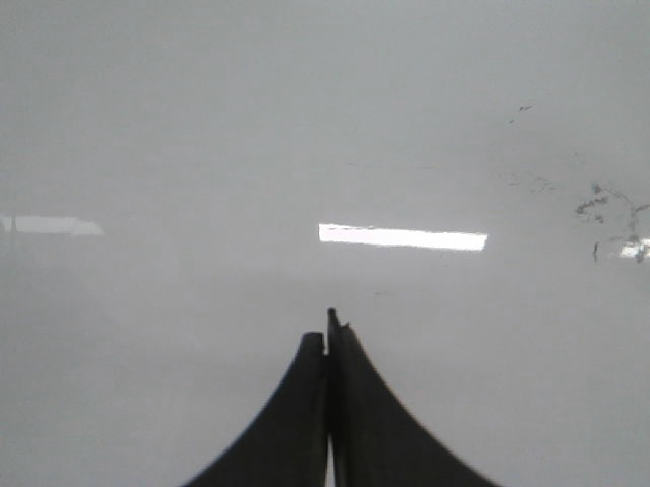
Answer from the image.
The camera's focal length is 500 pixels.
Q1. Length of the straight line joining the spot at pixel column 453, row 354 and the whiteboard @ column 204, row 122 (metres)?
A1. It's about 0.260 m.

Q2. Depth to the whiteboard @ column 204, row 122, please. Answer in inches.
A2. It's roughly 15.6 in from the lens.

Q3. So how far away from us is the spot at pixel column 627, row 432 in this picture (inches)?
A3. Looks like 13.9 in.

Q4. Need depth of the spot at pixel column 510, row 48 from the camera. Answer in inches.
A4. That's 15.3 in.

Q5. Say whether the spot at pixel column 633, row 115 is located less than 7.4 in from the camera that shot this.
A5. no

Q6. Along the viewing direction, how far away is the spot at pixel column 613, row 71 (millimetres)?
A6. The depth is 381 mm.

